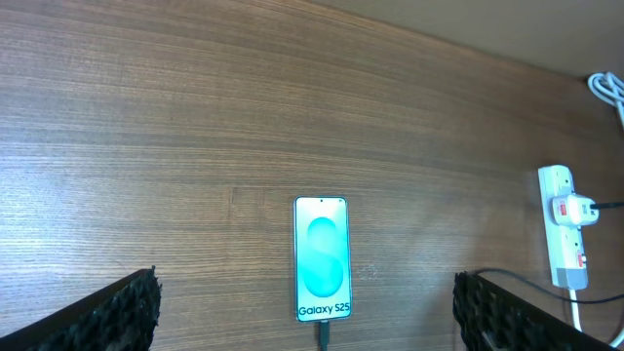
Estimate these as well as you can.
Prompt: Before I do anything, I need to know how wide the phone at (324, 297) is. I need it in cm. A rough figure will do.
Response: 7 cm

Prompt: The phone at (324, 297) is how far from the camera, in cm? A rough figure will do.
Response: 37 cm

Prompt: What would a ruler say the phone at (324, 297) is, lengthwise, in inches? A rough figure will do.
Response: 6 in

